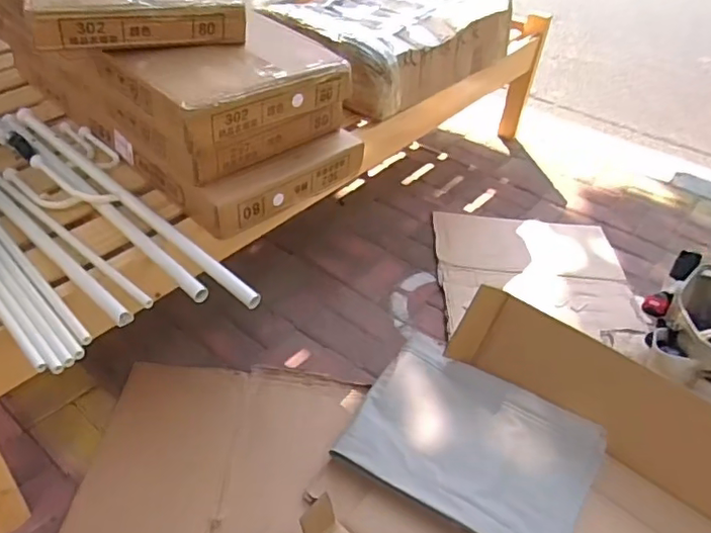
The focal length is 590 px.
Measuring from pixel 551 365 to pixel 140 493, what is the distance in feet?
2.850

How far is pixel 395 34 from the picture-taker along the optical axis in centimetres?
151.4

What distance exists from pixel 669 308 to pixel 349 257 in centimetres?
81.5

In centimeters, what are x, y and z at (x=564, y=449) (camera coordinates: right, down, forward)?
(40.0, 35.3, 118.3)

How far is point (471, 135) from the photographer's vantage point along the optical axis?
240.7 cm

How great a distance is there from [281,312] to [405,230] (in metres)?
0.521

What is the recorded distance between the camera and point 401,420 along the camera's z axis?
121.4 cm

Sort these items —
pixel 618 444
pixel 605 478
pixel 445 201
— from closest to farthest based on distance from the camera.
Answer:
1. pixel 605 478
2. pixel 618 444
3. pixel 445 201

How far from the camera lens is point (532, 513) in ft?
3.621

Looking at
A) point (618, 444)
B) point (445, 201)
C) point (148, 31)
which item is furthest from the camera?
point (445, 201)

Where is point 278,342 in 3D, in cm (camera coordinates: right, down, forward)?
(-19.6, 19.0, 146.6)

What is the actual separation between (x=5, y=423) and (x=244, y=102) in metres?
0.804

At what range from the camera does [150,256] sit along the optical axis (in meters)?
0.971

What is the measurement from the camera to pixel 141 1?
0.997 metres

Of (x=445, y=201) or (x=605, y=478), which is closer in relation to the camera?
(x=605, y=478)

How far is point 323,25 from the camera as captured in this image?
1.489 metres

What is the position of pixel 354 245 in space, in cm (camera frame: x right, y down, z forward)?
(-0.8, -6.5, 179.1)

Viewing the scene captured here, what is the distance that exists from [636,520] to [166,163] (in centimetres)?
106.7

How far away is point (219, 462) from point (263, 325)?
0.438 meters

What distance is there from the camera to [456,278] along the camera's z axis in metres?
1.649

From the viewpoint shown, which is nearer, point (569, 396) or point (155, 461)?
point (155, 461)

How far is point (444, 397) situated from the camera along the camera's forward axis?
127.3 cm

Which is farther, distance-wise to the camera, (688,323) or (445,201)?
(445,201)
